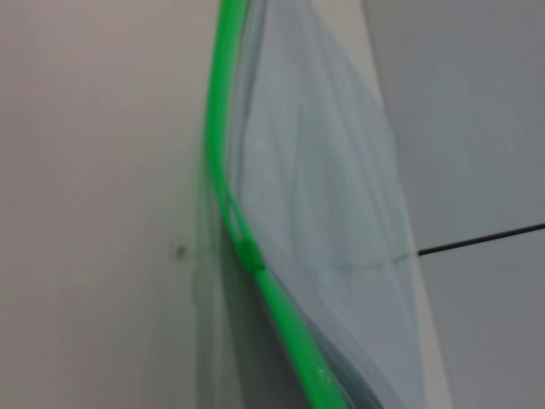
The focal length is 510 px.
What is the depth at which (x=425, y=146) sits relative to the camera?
441 mm

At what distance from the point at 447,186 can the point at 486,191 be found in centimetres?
3.1

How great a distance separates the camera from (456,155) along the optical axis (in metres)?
0.426

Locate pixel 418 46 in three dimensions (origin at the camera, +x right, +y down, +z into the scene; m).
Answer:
(0.123, -0.139, 0.454)

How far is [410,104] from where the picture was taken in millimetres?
452

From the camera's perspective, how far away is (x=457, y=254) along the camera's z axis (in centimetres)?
41.3

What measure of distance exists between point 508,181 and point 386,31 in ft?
0.577

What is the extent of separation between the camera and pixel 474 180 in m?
0.415

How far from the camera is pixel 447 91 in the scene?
0.436 meters

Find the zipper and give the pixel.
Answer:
[223, 128]

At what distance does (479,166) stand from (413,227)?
72 mm

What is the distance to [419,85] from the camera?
17.71 inches

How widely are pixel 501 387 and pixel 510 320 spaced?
0.049 meters

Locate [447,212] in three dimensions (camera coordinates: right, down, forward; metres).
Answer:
(0.138, 0.006, 0.423)

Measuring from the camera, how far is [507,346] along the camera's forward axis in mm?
385
